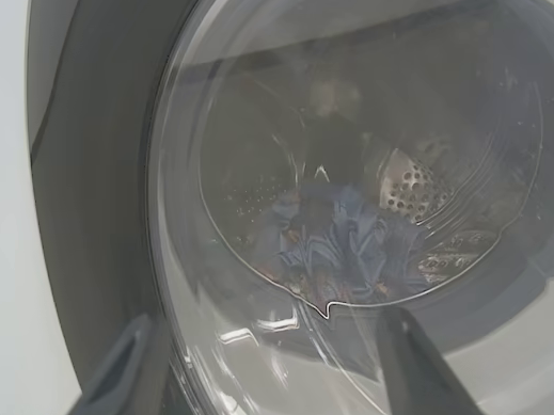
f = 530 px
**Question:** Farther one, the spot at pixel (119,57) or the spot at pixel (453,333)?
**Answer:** The spot at pixel (453,333).

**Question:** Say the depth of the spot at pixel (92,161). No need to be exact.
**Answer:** 31 centimetres.

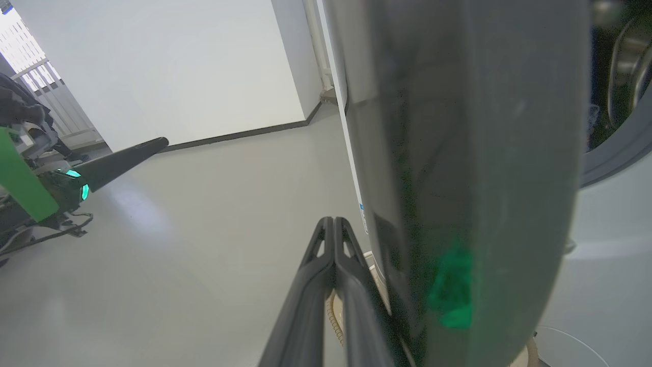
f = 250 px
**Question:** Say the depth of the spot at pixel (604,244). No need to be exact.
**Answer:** 23 centimetres.

